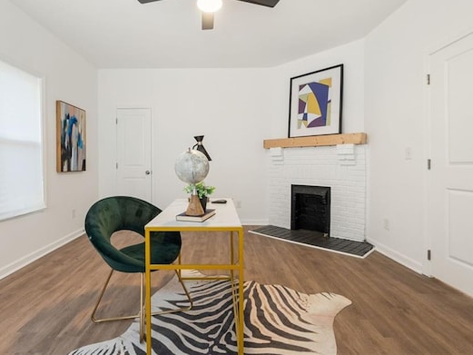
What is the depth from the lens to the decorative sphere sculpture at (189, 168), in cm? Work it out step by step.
Edges: (190, 148), (190, 184)
Actual size across the line of sight ~ 20.9 cm
Size in the image = 184 - 148 = 36 px
Focal length ~ 270 px
Depth = focal length * actual size / size in the image = 270 * 20.9 / 36 = 156.8 cm
